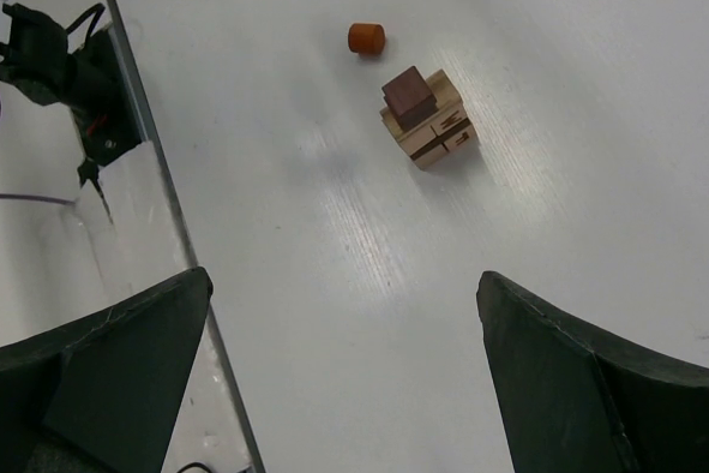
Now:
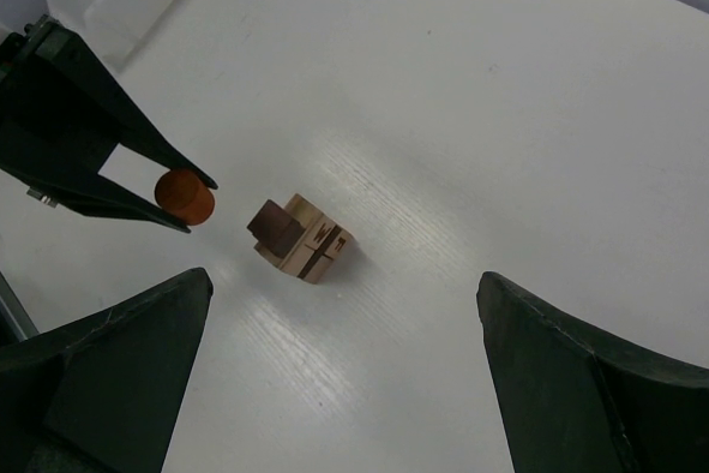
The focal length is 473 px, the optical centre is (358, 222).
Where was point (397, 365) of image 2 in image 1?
[476, 276]
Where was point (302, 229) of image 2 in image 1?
[435, 109]
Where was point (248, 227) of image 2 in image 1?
[383, 88]
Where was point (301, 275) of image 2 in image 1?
[414, 156]
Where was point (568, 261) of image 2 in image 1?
[704, 239]
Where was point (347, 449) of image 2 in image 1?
[399, 331]
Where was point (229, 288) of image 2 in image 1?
[341, 148]
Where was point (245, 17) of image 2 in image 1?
out of view
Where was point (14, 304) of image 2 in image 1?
[142, 97]
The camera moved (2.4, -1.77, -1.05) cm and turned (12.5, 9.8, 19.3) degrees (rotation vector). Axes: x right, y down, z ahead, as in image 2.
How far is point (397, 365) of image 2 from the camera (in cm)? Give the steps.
Same point in image 1: (476, 276)
Lens distortion: small
Corrected for the turn = (476, 276) rotated by (-12.5, -9.8, -19.3) degrees = (426, 350)
Parallax in x = 426 - 397 = 29 px
Pixels from centre = 426 - 358 = 68 px
Depth = (focal length · move right - pixels from centre · move ahead) / parallax = (473 · 2.4 - 68 · (-1.05)) / 29 = (1135.2 - (-71.4)) / 29 = 1206.6 / 29 = 41.6 cm
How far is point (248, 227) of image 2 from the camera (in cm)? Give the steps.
Same point in image 1: (383, 88)
Lens distortion: small
Corrected for the turn = (383, 88) rotated by (-12.5, -9.8, -19.3) degrees = (276, 205)
Parallax in x = 276 - 248 = 28 px
Pixels from centre = 276 - 358 = -82 px
Depth = (focal length · move right - pixels from centre · move ahead) / parallax = (473 · 2.4 - (-82) · (-1.05)) / 28 = (1135.2 - 86.1) / 28 = 1049.1 / 28 = 37.5 cm
